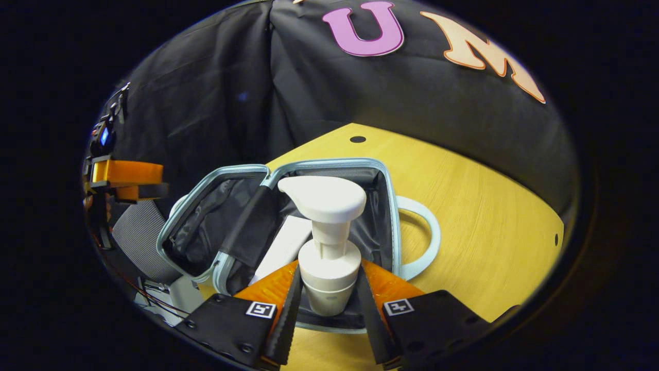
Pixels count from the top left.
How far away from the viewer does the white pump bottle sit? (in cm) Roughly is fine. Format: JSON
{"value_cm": 9}
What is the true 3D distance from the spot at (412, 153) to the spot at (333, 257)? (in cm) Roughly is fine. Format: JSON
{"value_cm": 44}
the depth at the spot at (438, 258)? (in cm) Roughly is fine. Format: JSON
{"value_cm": 21}
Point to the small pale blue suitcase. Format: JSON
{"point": [391, 205]}
